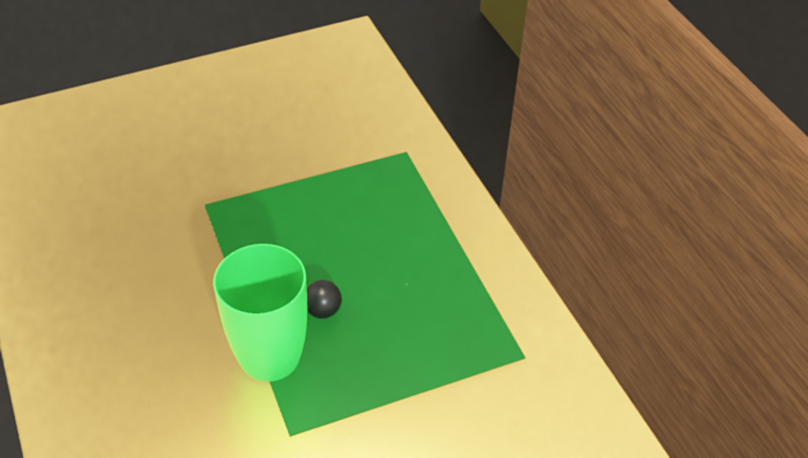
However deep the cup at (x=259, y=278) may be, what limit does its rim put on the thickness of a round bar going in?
roughly 0.081 metres
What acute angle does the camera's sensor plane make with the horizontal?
roughly 42 deg
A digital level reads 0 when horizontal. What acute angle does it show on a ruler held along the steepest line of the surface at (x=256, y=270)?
roughly 88 deg
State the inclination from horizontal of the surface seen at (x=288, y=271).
roughly 89 deg
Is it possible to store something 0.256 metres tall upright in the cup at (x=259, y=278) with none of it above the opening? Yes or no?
no
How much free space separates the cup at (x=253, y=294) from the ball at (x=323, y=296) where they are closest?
roughly 0.022 metres
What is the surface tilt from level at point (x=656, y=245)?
roughly 90 deg
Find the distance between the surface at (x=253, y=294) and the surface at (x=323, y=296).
roughly 0.071 metres
